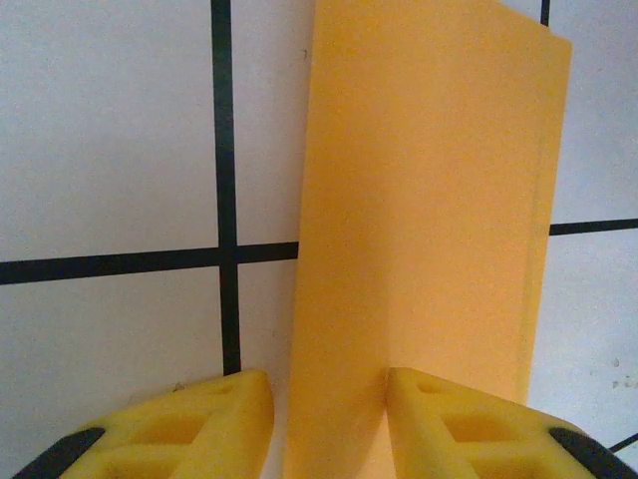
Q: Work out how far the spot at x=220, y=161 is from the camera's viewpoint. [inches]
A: 3.1 inches
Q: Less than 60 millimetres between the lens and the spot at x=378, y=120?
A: no
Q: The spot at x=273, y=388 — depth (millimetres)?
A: 90 millimetres
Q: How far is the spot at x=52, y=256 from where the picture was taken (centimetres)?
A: 6.8 centimetres
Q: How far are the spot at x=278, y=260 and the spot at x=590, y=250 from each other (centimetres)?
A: 12.1 centimetres
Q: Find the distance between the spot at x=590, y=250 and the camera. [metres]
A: 0.142 metres
